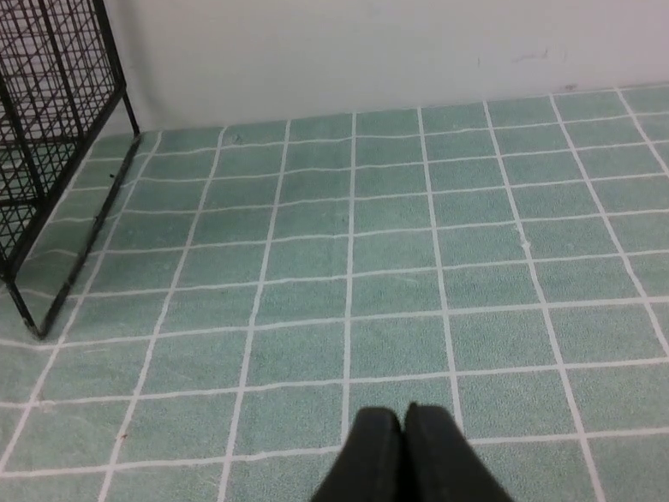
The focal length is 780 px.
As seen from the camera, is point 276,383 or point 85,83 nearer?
point 276,383

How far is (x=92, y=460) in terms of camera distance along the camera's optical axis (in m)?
0.335

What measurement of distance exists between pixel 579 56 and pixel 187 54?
0.281 meters

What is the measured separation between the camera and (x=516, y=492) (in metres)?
0.292

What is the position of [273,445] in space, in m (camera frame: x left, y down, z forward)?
(0.025, 0.082, 0.328)

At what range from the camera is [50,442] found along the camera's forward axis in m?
0.347

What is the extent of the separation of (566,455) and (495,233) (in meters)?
0.158

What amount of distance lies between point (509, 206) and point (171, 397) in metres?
0.221

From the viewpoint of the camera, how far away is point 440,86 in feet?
1.873

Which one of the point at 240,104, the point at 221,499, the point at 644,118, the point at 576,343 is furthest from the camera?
the point at 240,104

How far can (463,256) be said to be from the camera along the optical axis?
0.419m

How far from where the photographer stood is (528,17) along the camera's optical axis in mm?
539

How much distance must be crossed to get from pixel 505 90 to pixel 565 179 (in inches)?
5.00

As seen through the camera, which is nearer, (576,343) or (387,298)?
(576,343)

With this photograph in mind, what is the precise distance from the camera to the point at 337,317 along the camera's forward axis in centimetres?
39.1

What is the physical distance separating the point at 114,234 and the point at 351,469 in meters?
0.412

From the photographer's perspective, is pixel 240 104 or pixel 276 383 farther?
pixel 240 104

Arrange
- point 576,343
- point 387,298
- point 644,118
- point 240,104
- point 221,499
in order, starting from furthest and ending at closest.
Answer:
point 240,104
point 644,118
point 387,298
point 576,343
point 221,499

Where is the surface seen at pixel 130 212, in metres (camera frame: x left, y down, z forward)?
(0.129, -0.025, 0.501)

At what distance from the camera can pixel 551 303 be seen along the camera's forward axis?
1.237 ft

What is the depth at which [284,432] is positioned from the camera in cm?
33.3

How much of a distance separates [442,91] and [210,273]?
242 millimetres

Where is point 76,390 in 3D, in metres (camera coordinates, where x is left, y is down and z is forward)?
(0.121, 0.065, 0.372)
